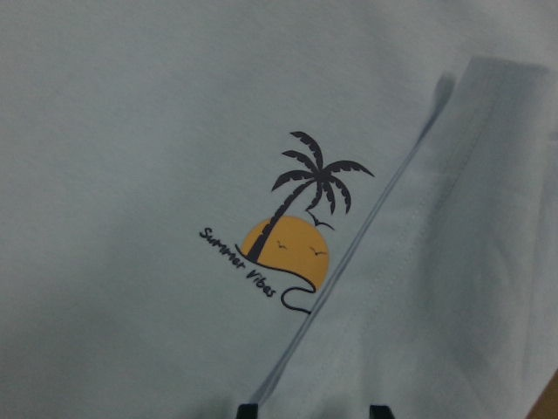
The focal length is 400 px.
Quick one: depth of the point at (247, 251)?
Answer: From the viewpoint of this photo, the point at (247, 251) is 17 cm away.
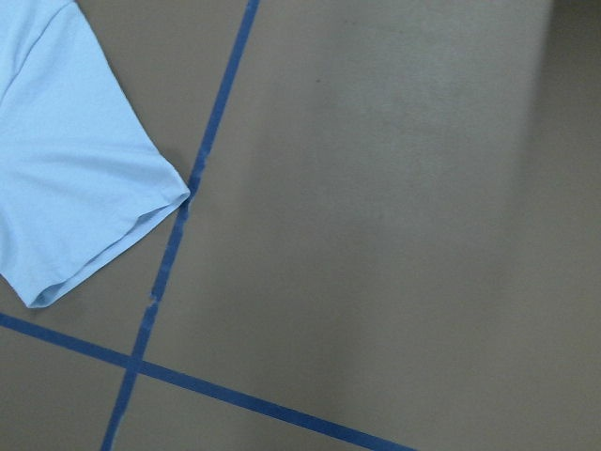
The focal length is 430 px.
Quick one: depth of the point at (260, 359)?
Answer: From the viewpoint of this photo, the point at (260, 359) is 33 cm away.
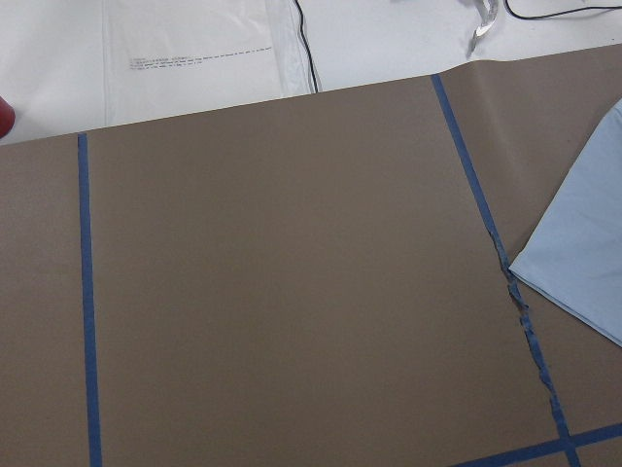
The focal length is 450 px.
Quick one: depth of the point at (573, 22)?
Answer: From the viewpoint of this photo, the point at (573, 22) is 70 cm away.
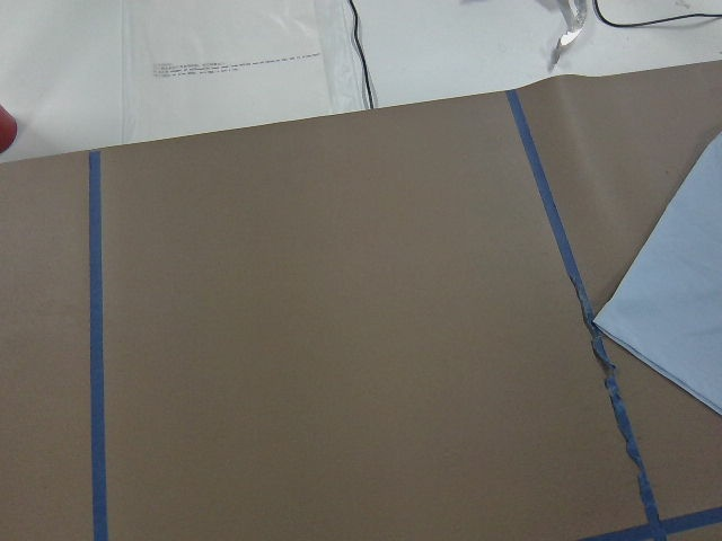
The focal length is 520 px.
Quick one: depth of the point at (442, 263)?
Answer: From the viewpoint of this photo, the point at (442, 263) is 46 cm away.
